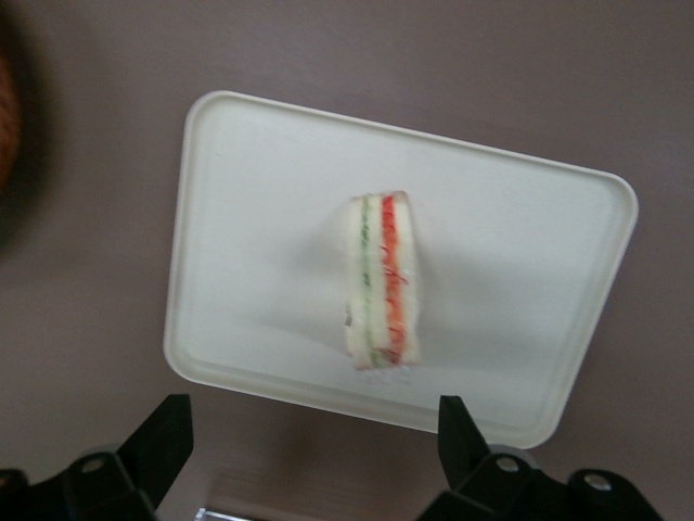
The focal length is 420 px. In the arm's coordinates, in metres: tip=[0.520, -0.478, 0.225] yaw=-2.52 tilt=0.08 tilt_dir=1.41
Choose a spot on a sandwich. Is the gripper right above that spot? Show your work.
Sandwich: at (382, 277)
Going straight down, the gripper lands at: (345, 286)
Offset right in the picture ≈ 0.028 m
Offset up in the picture ≈ 0.008 m
Picture right, in the arm's axes = (cos(yaw), sin(yaw)) = (cos(-2.52), sin(-2.52)) = (-0.813, -0.582)
Picture up, in the arm's axes = (-sin(yaw), cos(yaw)) = (0.582, -0.813)
Move = offset right * picture right + offset up * picture up = 0.028 * (-0.813, -0.582) + 0.008 * (0.582, -0.813) = (-0.018, -0.023) m
Target = tip + move = (0.520, -0.478) + (-0.018, -0.023) = (0.502, -0.501) m
Length of the move = sqrt((-0.018)^2 + (-0.023)^2) = 0.029 m
Lined up (within 0.02 m)? 0.029 >= 0.02, so no
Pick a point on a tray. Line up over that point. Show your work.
Tray: at (239, 217)
Going straight down, the gripper lands at: (345, 286)
Offset right in the picture ≈ -0.097 m
Offset up in the picture ≈ 0.047 m
Picture right, in the arm's axes = (cos(yaw), sin(yaw)) = (cos(-2.52), sin(-2.52)) = (-0.813, -0.582)
Picture up, in the arm's axes = (-sin(yaw), cos(yaw)) = (0.582, -0.813)
Move = offset right * picture right + offset up * picture up = -0.097 * (-0.813, -0.582) + 0.047 * (0.582, -0.813) = (0.106, 0.018) m
Target = tip + move = (0.520, -0.478) + (0.106, 0.018) = (0.626, -0.460) m
Length of the move = sqrt(0.106^2 + 0.018^2) = 0.108 m
Lined up to begin with (within 0.02 m)? 0.108 >= 0.02, so no
